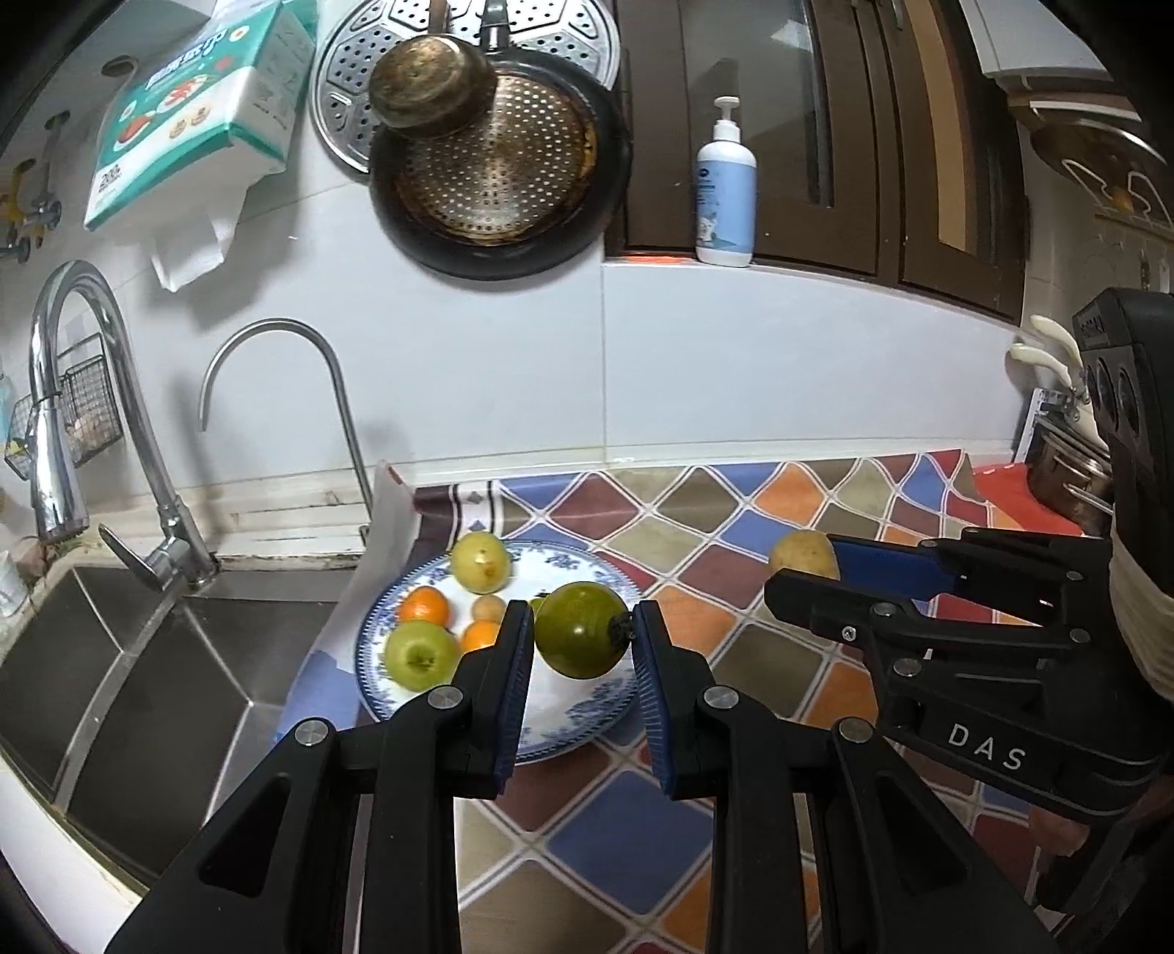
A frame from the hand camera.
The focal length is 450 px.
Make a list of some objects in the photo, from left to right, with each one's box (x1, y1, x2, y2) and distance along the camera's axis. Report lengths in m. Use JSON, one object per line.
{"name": "blue and white plate", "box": [356, 541, 641, 763], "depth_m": 0.253}
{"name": "metal saucepan", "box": [371, 0, 631, 280], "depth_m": 0.293}
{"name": "green apple", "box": [383, 620, 461, 692], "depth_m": 0.257}
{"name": "orange fruit", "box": [398, 586, 450, 627], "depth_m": 0.302}
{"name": "orange fruit", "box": [460, 620, 500, 652], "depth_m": 0.283}
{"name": "white blue pump bottle", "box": [696, 96, 756, 267], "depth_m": 0.326}

